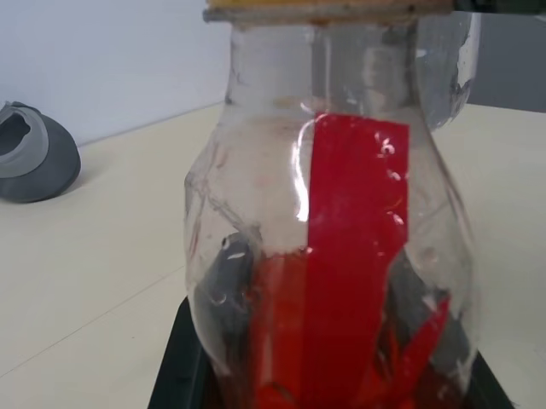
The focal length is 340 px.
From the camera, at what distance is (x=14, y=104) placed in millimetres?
434

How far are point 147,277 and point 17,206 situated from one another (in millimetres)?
246

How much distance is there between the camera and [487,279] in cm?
25.4

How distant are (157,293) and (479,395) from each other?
9.70 inches

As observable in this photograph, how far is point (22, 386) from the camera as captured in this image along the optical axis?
0.679 ft

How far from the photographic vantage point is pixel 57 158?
40.1 cm

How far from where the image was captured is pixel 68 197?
416 millimetres

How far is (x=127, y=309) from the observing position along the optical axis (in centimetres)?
25.4

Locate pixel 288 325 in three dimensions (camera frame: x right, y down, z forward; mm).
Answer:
(3, 21, 60)

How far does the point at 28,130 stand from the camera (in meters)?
0.421

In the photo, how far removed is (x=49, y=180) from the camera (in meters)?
0.400

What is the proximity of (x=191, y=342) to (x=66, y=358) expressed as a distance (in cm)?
21.4

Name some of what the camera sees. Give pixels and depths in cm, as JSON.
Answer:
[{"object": "drink", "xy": [290, 342], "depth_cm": 5.8}]

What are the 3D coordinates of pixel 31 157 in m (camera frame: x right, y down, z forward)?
(-0.275, -0.056, 0.378)
